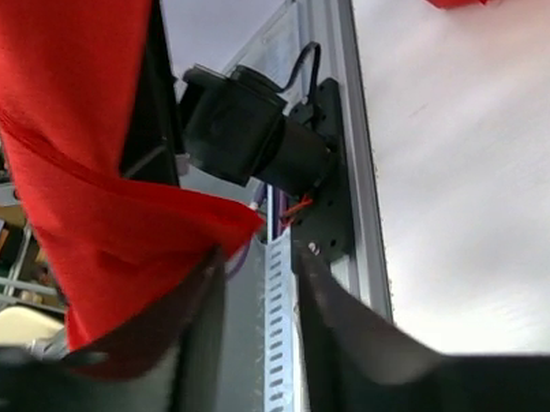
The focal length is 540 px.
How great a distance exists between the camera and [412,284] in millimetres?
369

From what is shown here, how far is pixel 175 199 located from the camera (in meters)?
0.122

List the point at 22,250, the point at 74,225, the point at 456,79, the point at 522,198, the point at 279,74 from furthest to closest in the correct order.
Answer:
the point at 22,250 > the point at 279,74 > the point at 456,79 > the point at 522,198 > the point at 74,225

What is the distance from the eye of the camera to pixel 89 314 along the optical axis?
0.430 feet

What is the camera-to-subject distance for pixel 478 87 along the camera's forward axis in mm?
381

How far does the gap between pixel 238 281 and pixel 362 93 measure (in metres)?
0.224

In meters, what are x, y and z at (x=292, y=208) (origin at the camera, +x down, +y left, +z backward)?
(0.002, -0.016, -0.496)

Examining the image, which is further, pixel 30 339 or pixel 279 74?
pixel 30 339

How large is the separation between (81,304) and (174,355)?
0.064m

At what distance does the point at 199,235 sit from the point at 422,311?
0.262 m

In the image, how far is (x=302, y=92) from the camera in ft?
1.901

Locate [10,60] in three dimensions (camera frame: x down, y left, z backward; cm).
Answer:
(-2.5, 4.6, -9.0)

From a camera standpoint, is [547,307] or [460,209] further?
[460,209]

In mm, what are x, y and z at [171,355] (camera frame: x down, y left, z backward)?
(21, 15, -76)

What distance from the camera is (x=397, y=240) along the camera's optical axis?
39.5cm

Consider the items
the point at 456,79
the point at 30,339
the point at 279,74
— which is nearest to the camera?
the point at 456,79

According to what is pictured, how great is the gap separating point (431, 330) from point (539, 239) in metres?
0.088

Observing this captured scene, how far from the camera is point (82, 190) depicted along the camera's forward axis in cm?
10.8

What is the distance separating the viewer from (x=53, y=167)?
10.5 cm

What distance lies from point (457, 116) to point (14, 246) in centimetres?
403.9

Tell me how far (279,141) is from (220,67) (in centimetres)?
40.5

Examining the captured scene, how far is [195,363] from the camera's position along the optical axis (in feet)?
0.299

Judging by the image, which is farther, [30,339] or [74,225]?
[30,339]
